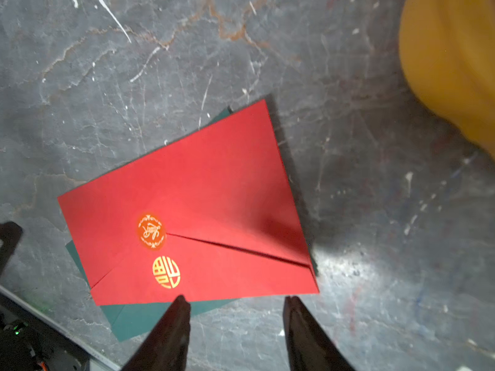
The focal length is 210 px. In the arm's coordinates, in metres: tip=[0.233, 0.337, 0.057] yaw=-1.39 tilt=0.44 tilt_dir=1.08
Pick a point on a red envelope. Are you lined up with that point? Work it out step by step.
Red envelope: pixel (186, 223)
Going straight down, the gripper lands at: (264, 256)
Offset right in the image ≈ -0.060 m
Offset up in the image ≈ 0.013 m
Image right, in the arm's axes = (cos(yaw), sin(yaw)) = (cos(-1.39), sin(-1.39)) = (0.180, -0.984)
Image up, in the arm's axes = (-sin(yaw), cos(yaw)) = (0.984, 0.180)
Move = offset right * image right + offset up * image up = -0.060 * (0.180, -0.984) + 0.013 * (0.984, 0.180) = (0.002, 0.061) m
Goal = tip + move = (0.233, 0.337) + (0.002, 0.061) = (0.235, 0.398) m
Distance to move = sqrt(0.002^2 + 0.061^2) = 0.061 m
Lined up (within 0.02 m)? 0.061 >= 0.02, so no
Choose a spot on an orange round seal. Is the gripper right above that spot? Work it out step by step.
Orange round seal: pixel (150, 228)
Going straight down, the gripper lands at: (264, 256)
Offset right in the image ≈ -0.093 m
Offset up in the image ≈ 0.005 m
Image right, in the arm's axes = (cos(yaw), sin(yaw)) = (cos(-1.39), sin(-1.39)) = (0.180, -0.984)
Image up, in the arm's axes = (-sin(yaw), cos(yaw)) = (0.984, 0.180)
Move = offset right * image right + offset up * image up = -0.093 * (0.180, -0.984) + 0.005 * (0.984, 0.180) = (-0.012, 0.092) m
Goal = tip + move = (0.233, 0.337) + (-0.012, 0.092) = (0.221, 0.429) m
Distance to move = sqrt((-0.012)^2 + 0.092^2) = 0.093 m
Lined up (within 0.02 m)? 0.093 >= 0.02, so no
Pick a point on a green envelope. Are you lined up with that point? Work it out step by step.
Green envelope: pixel (132, 319)
Going straight down, the gripper lands at: (264, 256)
Offset right in the image ≈ -0.128 m
Offset up in the image ≈ -0.087 m
Image right, in the arm's axes = (cos(yaw), sin(yaw)) = (cos(-1.39), sin(-1.39)) = (0.180, -0.984)
Image up, in the arm's axes = (-sin(yaw), cos(yaw)) = (0.984, 0.180)
Move = offset right * image right + offset up * image up = -0.128 * (0.180, -0.984) + (-0.087) * (0.984, 0.180) = (-0.109, 0.110) m
Goal = tip + move = (0.233, 0.337) + (-0.109, 0.110) = (0.124, 0.447) m
Distance to move = sqrt((-0.109)^2 + 0.110^2) = 0.155 m
Lined up (within 0.02 m)? 0.155 >= 0.02, so no
